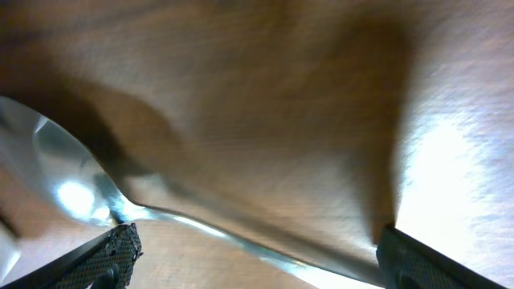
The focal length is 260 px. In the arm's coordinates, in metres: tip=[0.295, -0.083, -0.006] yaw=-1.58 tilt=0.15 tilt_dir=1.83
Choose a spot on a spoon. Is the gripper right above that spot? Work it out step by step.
Spoon: at (46, 156)
Where the gripper would land: (257, 224)
Offset right in the image ≈ -0.077 m
Offset up in the image ≈ 0.026 m
Image right, in the arm's axes = (cos(yaw), sin(yaw)) = (cos(-1.58), sin(-1.58)) = (-0.009, -1.000)
Image up, in the arm's axes = (-sin(yaw), cos(yaw)) = (1.000, -0.009)
Move = offset right × image right + offset up × image up = -0.077 × (-0.009, -1.000) + 0.026 × (1.000, -0.009) = (0.027, 0.077) m
New position = tip + move = (0.295, -0.083) + (0.027, 0.077) = (0.322, -0.006) m
Length of the move = √(0.027² + 0.077²) = 0.082 m
Lined up (within 0.02 m)? 0.082 ≥ 0.02, so no
